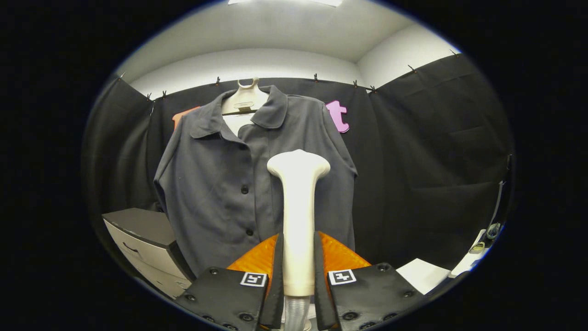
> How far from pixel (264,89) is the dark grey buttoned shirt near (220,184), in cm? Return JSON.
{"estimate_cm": 32}
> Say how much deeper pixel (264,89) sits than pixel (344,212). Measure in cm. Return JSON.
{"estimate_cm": 9}
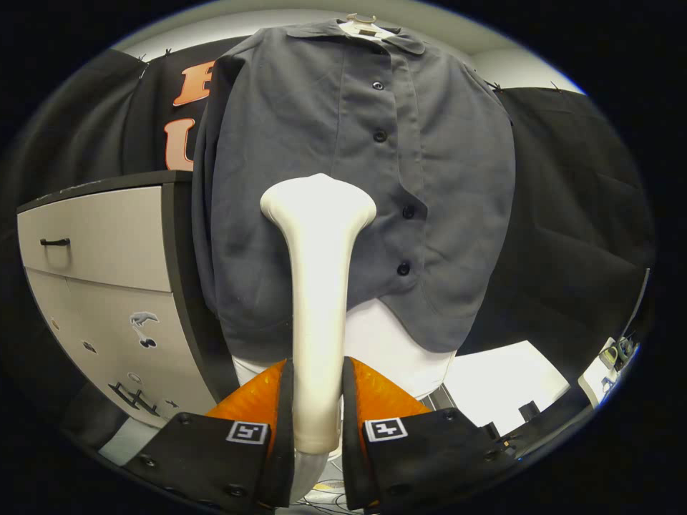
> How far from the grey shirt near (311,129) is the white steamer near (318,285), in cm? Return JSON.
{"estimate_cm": 20}
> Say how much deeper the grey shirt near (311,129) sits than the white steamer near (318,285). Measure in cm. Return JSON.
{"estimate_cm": 8}
